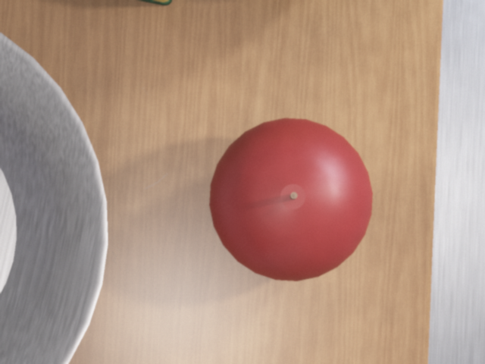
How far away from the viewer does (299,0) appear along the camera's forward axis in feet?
1.501

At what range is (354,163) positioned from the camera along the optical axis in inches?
15.94

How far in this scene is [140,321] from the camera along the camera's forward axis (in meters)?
0.451

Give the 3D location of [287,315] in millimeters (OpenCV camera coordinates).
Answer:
(20, 59, 450)

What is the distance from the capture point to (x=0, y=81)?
44.1cm

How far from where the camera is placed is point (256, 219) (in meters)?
0.394

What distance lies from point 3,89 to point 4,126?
17 millimetres

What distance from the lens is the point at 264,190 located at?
39.3cm

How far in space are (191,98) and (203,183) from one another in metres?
0.038

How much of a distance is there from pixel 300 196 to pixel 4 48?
5.71 inches

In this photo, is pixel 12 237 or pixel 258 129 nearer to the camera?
pixel 258 129

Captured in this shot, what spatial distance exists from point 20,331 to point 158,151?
0.098 metres

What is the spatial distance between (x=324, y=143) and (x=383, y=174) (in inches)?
2.40

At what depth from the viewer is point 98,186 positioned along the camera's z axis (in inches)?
16.96

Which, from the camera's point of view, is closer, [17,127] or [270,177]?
[270,177]

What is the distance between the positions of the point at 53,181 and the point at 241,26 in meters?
0.108

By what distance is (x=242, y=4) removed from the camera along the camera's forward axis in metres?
0.458

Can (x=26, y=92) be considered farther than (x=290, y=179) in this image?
Yes

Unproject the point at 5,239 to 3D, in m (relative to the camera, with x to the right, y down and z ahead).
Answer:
(-0.104, 0.025, 0.450)

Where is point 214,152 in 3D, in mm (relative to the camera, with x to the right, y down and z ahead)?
(-13, -13, 454)

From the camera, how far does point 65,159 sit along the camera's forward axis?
437mm
